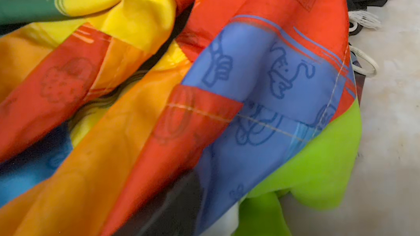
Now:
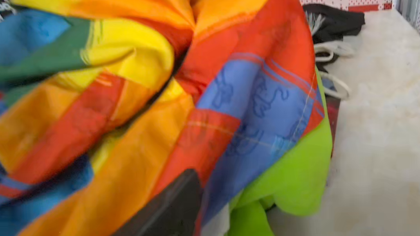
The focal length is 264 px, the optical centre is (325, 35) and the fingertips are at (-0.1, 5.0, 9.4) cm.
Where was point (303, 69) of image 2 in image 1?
[334, 40]
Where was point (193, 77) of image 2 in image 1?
[198, 41]
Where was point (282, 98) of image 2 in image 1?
[306, 75]
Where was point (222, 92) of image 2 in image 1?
[218, 64]
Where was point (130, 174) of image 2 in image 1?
[110, 165]
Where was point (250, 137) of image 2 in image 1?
[266, 122]
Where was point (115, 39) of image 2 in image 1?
out of view
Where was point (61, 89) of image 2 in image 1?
[30, 44]
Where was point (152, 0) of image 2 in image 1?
out of view
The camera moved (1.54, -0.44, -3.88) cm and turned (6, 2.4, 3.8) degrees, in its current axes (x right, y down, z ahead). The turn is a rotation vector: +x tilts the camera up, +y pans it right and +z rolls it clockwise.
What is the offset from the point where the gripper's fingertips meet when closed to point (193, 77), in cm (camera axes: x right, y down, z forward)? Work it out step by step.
In image 1: (198, 41)
Lens distortion: small
Corrected for the turn = (198, 41) rotated by (-6, -2.4, -3.8) degrees = (184, 78)
Shift in x = 184 - 193 = -9 px, too small to triangulate
Depth by eye ≈ 17.5 cm
Right of the camera ≈ -8.8 cm
Down from the camera ≈ 2.6 cm
From the fingertips = (right, down, depth) - fingertips = (-8.8, 2.6, 17.5) - (-0.1, 5.0, 9.4) = (-8.7, -2.4, 8.1) cm
Would closing now pinch that exact spot? no
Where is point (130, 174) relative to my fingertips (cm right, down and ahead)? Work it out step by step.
In image 1: (110, 165)
Lens distortion: small
Corrected for the turn = (110, 165) rotated by (-6, -2.4, -3.8) degrees = (87, 223)
Shift in y = 223 - 174 = 49 px
Pixels from centre = 223 - 35 = 188 px
Depth = (focal length * move down - pixels from centre * move ahead) / shift = (264 * (-0.44) - 188 * (-3.88)) / 49 = (-116.16 - (-729.44)) / 49 = 613.28 / 49 = 12.5 cm
Right of the camera ≈ -9.3 cm
Down from the camera ≈ 6.2 cm
From the fingertips = (right, down, depth) - fingertips = (-9.3, 6.2, 12.5) - (-0.1, 5.0, 9.4) = (-9.2, 1.2, 3.1) cm
Would closing now pinch that exact spot? no
